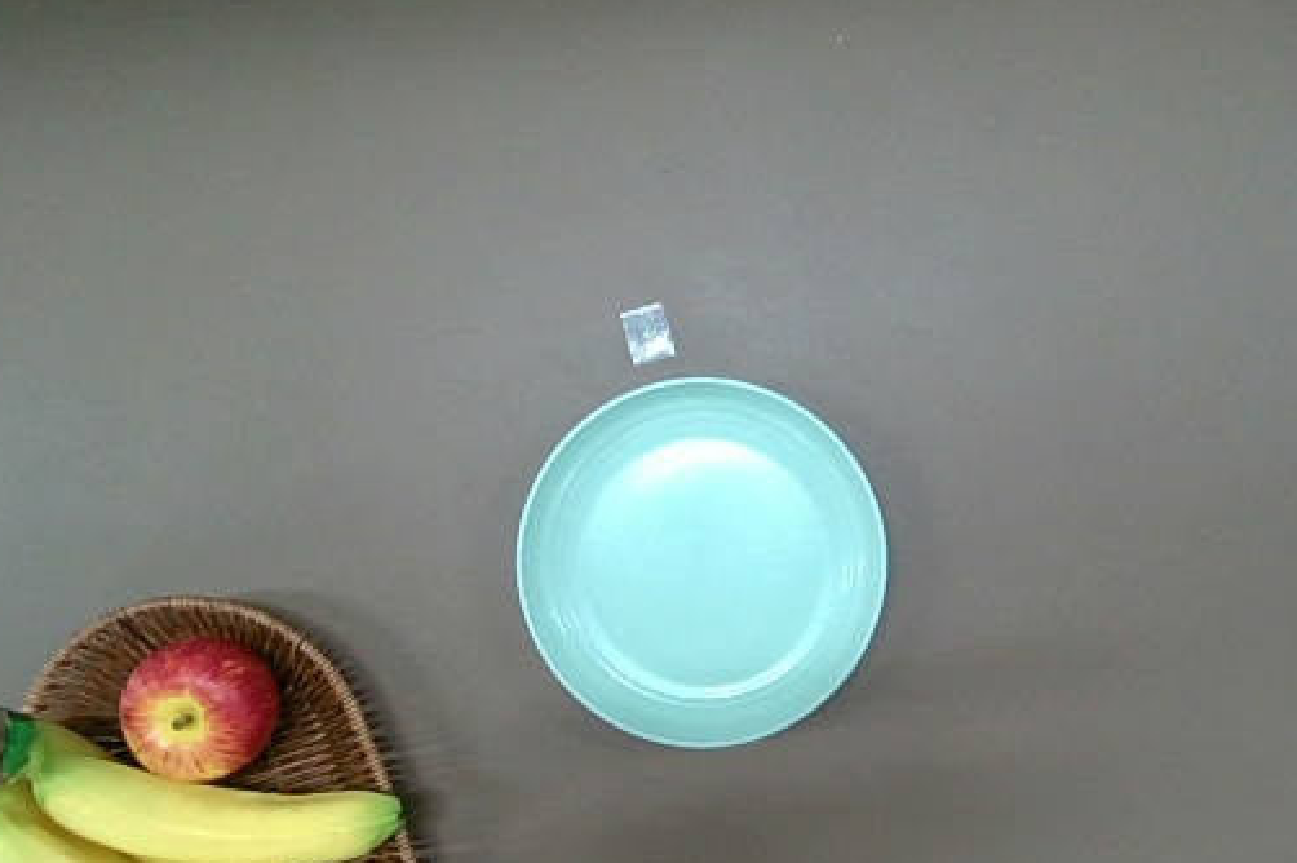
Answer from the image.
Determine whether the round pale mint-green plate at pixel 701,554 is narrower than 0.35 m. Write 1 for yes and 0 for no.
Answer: 1
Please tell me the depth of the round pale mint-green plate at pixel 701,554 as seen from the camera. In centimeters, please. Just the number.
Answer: 54.7
